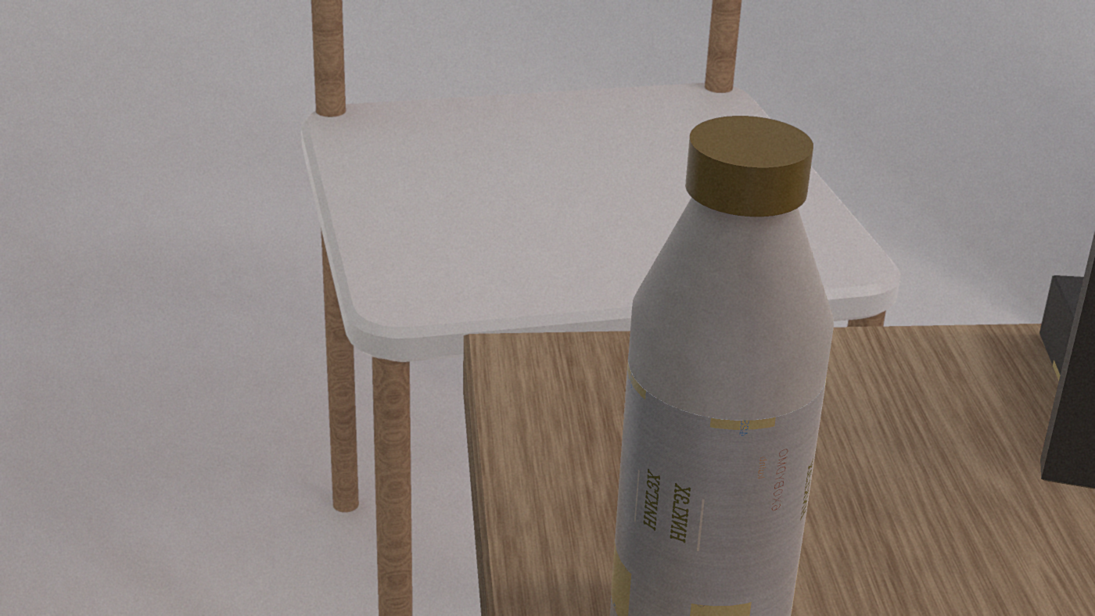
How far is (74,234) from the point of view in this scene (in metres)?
2.205

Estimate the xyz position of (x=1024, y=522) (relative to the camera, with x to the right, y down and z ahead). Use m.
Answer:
(0.156, 0.070, 0.516)

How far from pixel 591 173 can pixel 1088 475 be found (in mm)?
1032

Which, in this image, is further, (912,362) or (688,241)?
(912,362)

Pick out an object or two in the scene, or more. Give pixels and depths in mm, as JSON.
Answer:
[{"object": "bottle", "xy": [724, 386], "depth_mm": 388}]

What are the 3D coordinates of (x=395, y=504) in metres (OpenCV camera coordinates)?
(-0.118, 0.152, 1.224)

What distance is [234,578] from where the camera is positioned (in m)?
1.596

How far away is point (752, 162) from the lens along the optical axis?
0.372m

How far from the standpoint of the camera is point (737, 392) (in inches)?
15.31

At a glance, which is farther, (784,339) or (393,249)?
(393,249)

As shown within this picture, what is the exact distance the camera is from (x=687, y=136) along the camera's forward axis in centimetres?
144.9

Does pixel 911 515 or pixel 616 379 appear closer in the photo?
pixel 911 515

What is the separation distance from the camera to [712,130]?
0.387 metres

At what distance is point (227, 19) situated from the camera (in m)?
2.944

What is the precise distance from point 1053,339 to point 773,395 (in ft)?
0.816

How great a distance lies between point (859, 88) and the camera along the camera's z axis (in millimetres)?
2763

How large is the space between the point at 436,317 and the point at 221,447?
0.708 m

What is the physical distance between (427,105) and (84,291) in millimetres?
782
